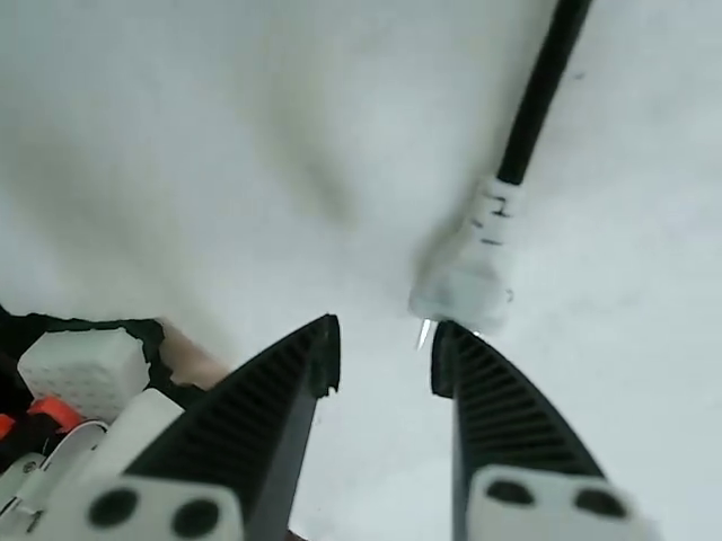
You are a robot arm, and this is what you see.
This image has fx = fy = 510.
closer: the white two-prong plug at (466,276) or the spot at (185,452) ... spot at (185,452)
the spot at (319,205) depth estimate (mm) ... 126
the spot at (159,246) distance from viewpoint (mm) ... 153
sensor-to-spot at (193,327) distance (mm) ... 177
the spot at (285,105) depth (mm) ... 111
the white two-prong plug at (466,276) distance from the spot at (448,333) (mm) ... 14
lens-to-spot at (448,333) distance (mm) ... 121
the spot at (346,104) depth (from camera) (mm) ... 107
